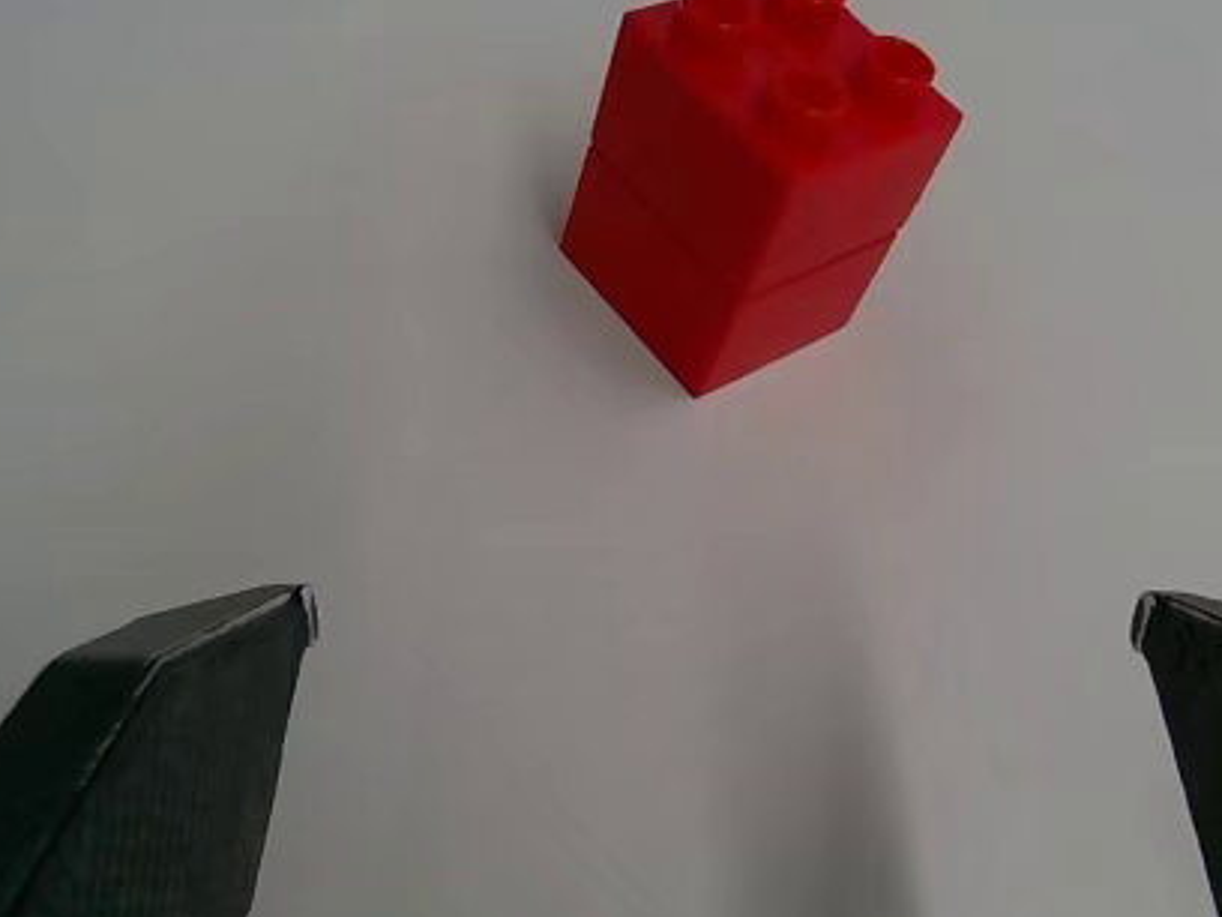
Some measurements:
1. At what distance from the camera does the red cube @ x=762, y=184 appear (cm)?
Its depth is about 13.7 cm.
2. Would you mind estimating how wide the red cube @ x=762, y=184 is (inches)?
2.0 in
